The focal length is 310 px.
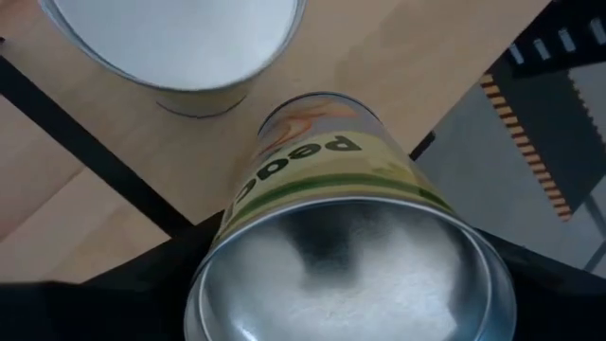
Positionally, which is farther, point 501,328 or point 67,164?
point 67,164

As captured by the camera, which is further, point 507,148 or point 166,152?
point 507,148

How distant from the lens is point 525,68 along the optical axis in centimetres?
63.8

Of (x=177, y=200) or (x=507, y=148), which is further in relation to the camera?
(x=507, y=148)

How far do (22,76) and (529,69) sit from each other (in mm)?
795

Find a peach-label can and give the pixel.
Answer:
(322,189)

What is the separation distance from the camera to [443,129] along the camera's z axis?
1330 mm

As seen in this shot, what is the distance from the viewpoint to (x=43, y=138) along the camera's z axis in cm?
27.9

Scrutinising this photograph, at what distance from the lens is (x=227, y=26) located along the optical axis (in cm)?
8.9

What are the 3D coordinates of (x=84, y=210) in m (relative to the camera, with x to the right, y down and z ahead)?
(-0.214, 0.036, 0.295)

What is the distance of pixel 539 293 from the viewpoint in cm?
6.0

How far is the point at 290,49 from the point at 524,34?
2.027 feet

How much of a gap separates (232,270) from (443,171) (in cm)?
141.9

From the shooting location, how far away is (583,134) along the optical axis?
160.8 centimetres

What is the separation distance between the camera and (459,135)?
4.471 ft

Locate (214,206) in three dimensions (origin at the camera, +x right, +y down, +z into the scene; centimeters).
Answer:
(-5.6, 2.1, 18.8)

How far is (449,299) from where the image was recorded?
8.8 cm

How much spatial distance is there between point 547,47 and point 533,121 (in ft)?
3.724
